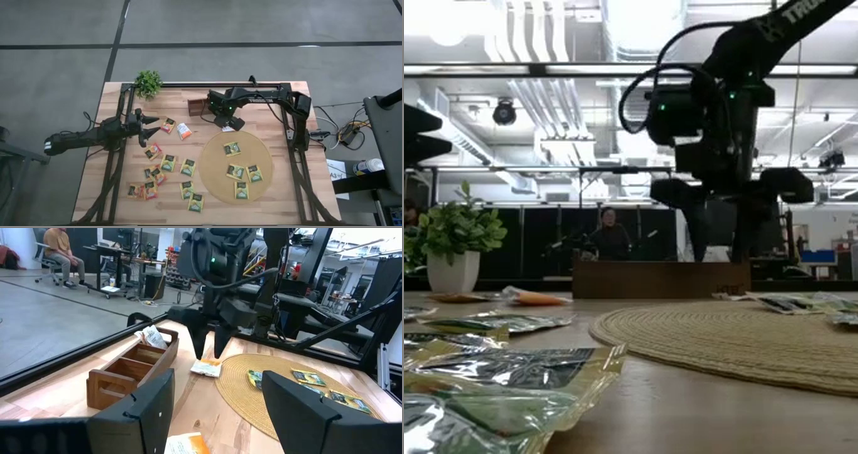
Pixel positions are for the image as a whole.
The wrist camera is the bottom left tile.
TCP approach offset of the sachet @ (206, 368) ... 14.7in
